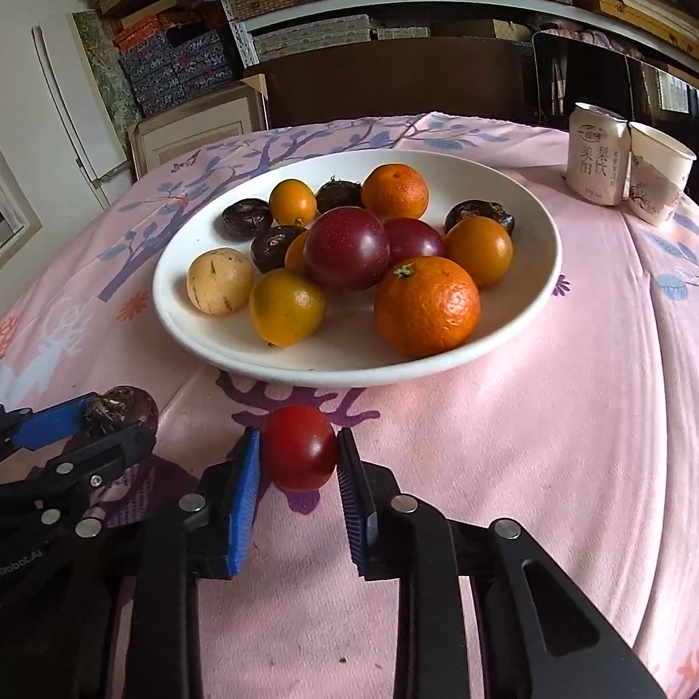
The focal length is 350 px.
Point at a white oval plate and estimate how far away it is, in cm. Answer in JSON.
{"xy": [531, 282], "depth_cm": 13.7}
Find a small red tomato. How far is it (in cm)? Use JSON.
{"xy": [300, 448], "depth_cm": 11.5}
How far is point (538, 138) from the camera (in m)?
0.31
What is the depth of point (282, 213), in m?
0.24
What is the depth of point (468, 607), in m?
0.08
